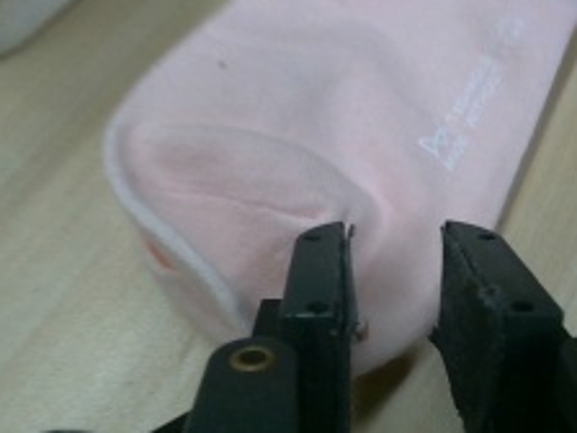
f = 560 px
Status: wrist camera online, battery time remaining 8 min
**Let me check the distance from pixel (124, 344) to pixel (387, 230). Report lengths in centimeters. Just the number.**
5.9

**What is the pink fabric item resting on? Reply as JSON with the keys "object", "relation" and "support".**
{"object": "pink fabric item", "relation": "on", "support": "light wooden surface"}

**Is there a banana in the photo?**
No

**Compute the depth of pixel (137, 94) in camera coordinates. Report lengths in centimeters. Just the number.**
13.3

**Distance of the pink sock @ (372, 114) from the lens? Report lengths in centimeters. Just the number.**
12.0

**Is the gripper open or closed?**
Open

**how far the pink sock @ (372, 114) from pixel (341, 161)
Report lengths in centimeters. Just the number.**
1.8

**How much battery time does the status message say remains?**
8 min

